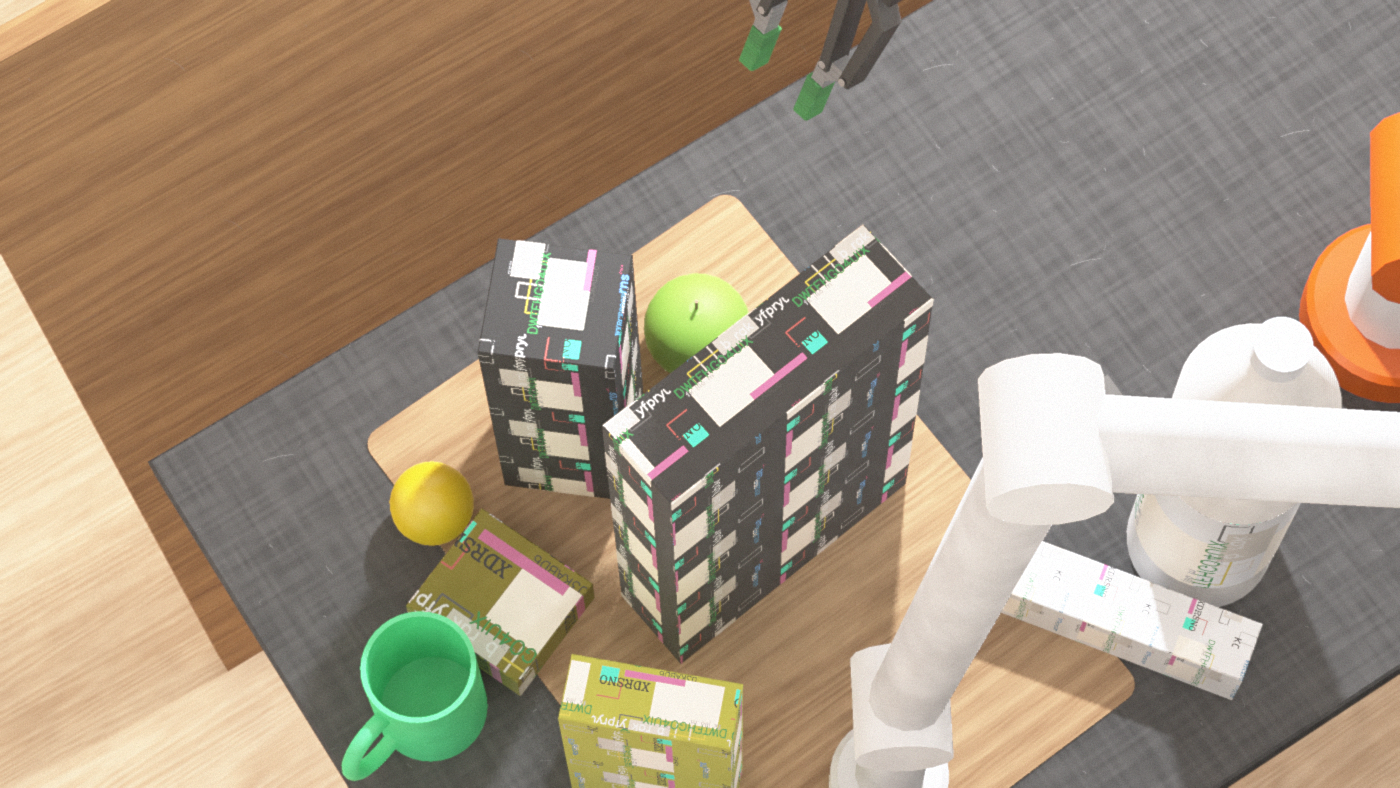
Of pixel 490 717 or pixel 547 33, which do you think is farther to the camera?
pixel 547 33

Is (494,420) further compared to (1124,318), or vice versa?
(1124,318)

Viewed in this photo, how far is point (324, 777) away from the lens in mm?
2736

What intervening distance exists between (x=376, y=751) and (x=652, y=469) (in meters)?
0.32

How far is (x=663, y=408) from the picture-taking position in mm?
1608

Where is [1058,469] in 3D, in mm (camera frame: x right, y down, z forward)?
(145, 31, 1258)

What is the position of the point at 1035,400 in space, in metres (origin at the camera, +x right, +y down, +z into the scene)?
(0.137, 0.003, 1.269)

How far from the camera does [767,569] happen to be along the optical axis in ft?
5.99

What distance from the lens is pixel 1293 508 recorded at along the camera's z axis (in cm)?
173.4

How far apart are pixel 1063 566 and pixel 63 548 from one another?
1.26 metres

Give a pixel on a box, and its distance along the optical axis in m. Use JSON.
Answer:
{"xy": [649, 727], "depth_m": 1.658}

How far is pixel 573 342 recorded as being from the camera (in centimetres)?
170.1

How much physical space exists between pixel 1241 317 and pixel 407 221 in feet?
2.02

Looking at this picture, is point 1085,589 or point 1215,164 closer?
point 1085,589

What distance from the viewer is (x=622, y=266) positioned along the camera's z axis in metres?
1.72

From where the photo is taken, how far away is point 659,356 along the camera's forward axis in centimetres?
189.0

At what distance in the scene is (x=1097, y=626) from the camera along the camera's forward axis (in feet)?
5.97

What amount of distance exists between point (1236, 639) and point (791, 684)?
0.863 feet
